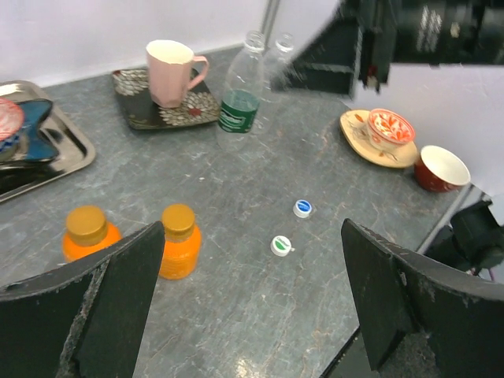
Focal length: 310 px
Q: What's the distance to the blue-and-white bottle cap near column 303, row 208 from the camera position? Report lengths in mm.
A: Maybe 557 mm.
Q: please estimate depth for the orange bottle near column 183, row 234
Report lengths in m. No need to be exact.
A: 0.36 m.
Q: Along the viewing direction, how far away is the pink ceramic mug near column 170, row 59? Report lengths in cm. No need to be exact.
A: Maybe 60 cm.
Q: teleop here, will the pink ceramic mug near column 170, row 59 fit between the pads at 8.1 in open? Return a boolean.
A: true
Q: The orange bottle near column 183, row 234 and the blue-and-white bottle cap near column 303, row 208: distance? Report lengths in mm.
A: Around 262 mm, point to point.
